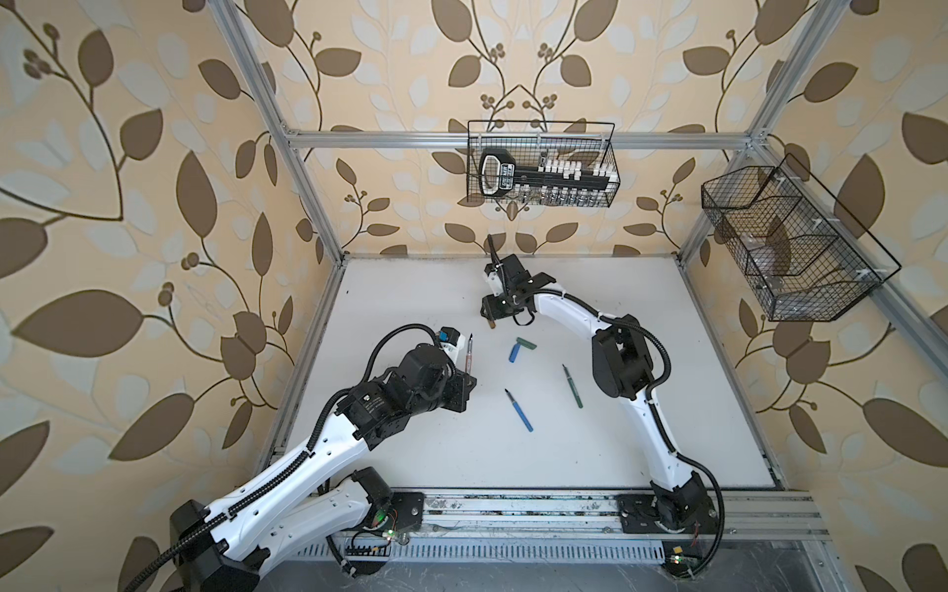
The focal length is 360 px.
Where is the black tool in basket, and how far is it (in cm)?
(499, 173), 84.6 cm
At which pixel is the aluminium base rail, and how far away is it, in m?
(641, 517), 0.742 m
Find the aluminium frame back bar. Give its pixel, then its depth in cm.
(293, 139), 93.0 cm
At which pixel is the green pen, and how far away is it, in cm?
(580, 405), 89.9 cm
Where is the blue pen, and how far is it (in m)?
(520, 411), 0.889 m
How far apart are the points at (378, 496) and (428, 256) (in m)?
0.777
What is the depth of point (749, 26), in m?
0.758
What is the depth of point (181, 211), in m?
0.645
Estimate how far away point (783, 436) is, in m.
0.842
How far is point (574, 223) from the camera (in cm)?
116.1
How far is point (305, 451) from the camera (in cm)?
46.3
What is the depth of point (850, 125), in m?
0.690
